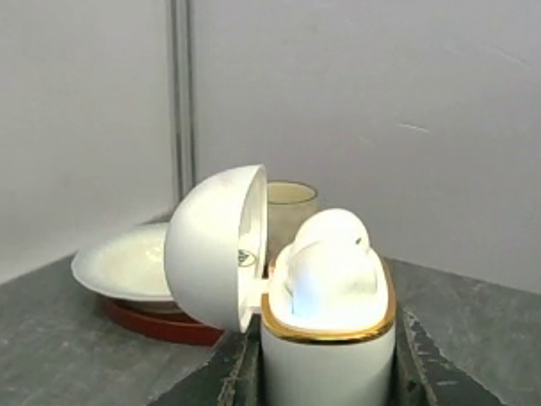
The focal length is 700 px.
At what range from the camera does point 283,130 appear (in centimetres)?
99.0

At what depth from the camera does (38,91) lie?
86.9cm

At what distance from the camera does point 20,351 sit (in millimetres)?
686

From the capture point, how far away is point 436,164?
2.870 feet

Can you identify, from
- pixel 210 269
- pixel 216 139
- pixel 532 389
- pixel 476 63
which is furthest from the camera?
pixel 216 139

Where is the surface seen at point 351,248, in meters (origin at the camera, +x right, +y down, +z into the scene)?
(0.014, 0.008, 0.118)

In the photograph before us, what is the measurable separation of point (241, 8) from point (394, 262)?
407mm

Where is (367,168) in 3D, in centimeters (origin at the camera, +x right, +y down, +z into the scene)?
(13.1, -4.6, 93.0)

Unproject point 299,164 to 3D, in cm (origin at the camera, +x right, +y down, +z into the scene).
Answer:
(4.3, -5.3, 98.9)

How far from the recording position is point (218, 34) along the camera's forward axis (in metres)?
1.011

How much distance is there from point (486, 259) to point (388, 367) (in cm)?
79.4

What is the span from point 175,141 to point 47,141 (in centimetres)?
23.4

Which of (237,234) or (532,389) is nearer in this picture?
(237,234)

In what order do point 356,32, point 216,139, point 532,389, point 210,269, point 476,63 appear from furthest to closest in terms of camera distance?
1. point 216,139
2. point 356,32
3. point 476,63
4. point 532,389
5. point 210,269

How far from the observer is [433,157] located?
87.5cm

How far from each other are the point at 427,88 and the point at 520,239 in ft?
0.721

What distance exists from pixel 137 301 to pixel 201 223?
613 millimetres

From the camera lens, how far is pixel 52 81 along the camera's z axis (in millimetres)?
884

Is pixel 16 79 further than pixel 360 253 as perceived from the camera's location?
Yes

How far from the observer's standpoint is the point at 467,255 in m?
0.879

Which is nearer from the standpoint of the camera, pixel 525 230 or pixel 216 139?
pixel 525 230

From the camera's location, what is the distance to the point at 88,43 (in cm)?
91.8

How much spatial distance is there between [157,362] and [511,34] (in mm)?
530
